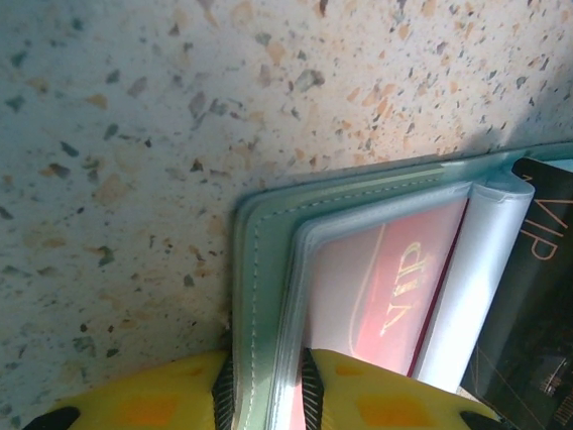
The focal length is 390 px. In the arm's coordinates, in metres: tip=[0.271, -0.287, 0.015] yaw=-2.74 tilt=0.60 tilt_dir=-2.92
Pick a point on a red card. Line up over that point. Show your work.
Red card: pixel (394, 296)
Going straight down, the gripper lands at: (268, 367)
Error right in the picture: about 0.037 m
Error up in the picture: about 0.007 m
Picture right, in the arm's axes = (cos(yaw), sin(yaw)) = (cos(-2.74), sin(-2.74)) = (-0.920, -0.391)
Picture up, in the arm's axes = (-sin(yaw), cos(yaw)) = (0.391, -0.920)
Move = error right * picture right + error up * picture up = 0.037 * (-0.920, -0.391) + 0.007 * (0.391, -0.920) = (-0.031, -0.021) m
New position = tip + move = (0.271, -0.287) + (-0.031, -0.021) = (0.240, -0.308) m
Distance to move = sqrt((-0.031)^2 + (-0.021)^2) = 0.037 m
Lined up already (within 0.02 m)? 0.037 >= 0.02, so no
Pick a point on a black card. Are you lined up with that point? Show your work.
Black card: pixel (546, 286)
Going straight down, the gripper lands at: (268, 367)
Error right in the picture: about 0.076 m
Error up in the picture: about 0.006 m
Picture right, in the arm's axes = (cos(yaw), sin(yaw)) = (cos(-2.74), sin(-2.74)) = (-0.920, -0.391)
Picture up, in the arm's axes = (-sin(yaw), cos(yaw)) = (0.391, -0.920)
Move = error right * picture right + error up * picture up = 0.076 * (-0.920, -0.391) + 0.006 * (0.391, -0.920) = (-0.068, -0.035) m
New position = tip + move = (0.271, -0.287) + (-0.068, -0.035) = (0.203, -0.322) m
Distance to move = sqrt((-0.068)^2 + (-0.035)^2) = 0.076 m
Lined up (within 0.02 m)? 0.076 >= 0.02, so no
